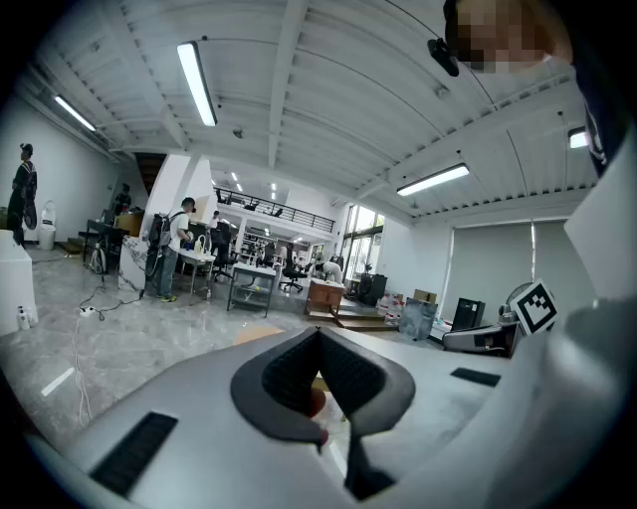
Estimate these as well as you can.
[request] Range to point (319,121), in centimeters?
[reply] about 158.9 cm
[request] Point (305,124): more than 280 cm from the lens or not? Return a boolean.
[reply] false
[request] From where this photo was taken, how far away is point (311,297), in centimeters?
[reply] about 272.8 cm
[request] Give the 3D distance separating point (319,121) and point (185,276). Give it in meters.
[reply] about 3.356 m
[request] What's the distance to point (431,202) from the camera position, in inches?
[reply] about 107.9 in
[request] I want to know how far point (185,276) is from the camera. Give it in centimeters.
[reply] about 224.6 cm
